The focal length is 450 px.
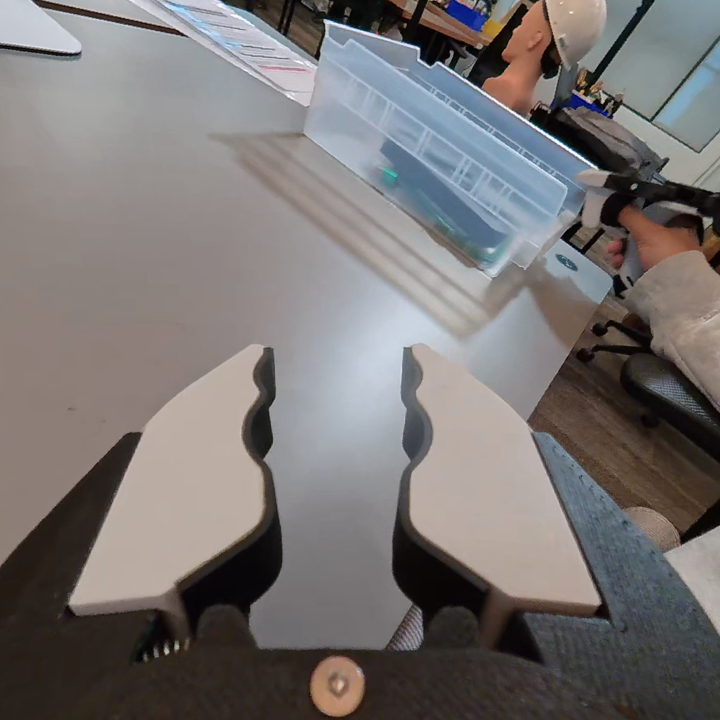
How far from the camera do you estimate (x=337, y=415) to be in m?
0.239

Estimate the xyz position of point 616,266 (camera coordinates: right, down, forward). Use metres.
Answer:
(0.298, -0.109, 0.542)

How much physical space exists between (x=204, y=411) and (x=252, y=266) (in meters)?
0.220

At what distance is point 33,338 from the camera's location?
0.193 metres

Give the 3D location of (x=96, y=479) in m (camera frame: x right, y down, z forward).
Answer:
(-0.048, 0.022, 0.079)

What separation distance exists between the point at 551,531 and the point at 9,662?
77 mm

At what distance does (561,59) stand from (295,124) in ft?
4.725

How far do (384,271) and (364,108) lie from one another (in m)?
0.193

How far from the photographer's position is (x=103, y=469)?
0.081 m

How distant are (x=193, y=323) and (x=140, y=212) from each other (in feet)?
0.329

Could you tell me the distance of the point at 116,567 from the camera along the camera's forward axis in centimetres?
6.4

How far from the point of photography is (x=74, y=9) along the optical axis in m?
0.472

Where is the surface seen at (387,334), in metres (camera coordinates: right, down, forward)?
(0.019, -0.018, 0.314)

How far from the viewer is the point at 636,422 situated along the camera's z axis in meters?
2.021

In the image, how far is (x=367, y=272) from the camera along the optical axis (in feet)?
1.180

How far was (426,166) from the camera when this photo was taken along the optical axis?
1.459 feet

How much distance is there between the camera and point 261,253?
12.38 inches

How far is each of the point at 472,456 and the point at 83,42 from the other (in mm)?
536
